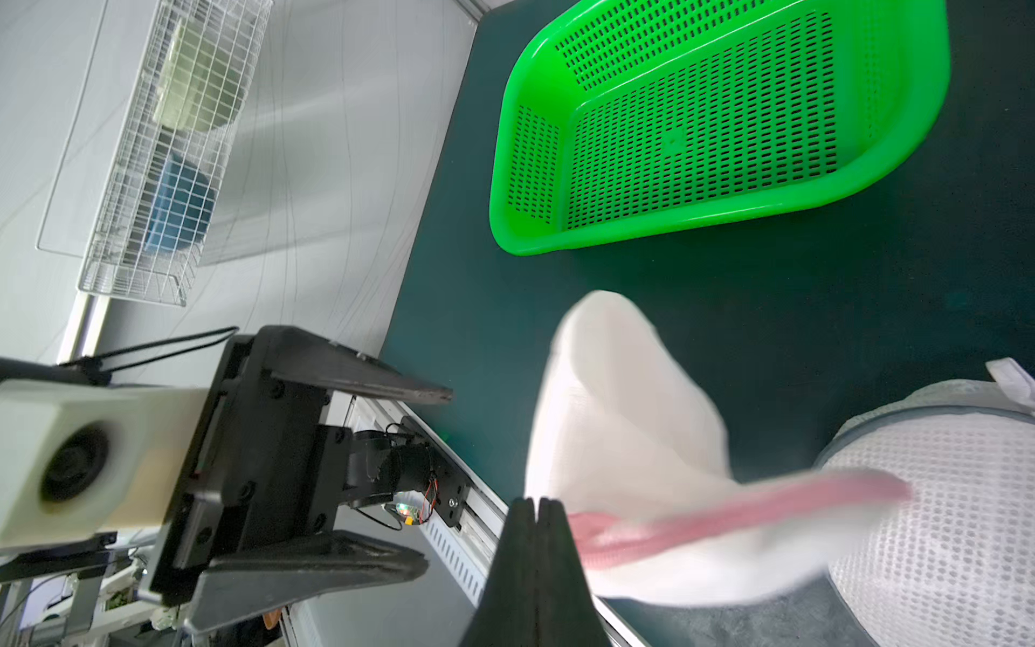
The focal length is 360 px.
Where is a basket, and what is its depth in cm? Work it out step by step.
Position in the image: (672, 225)
Endpoints: (499, 127), (931, 127)
Size in pixels = 931 − 499 = 432 px
True size ≈ 39.5 cm
Distance from the camera = focal length × true size ÷ size in pixels = 360 × 39.5 ÷ 432 = 32.9 cm
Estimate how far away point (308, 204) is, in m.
0.637
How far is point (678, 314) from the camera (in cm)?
37.2
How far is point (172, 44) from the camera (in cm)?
43.6
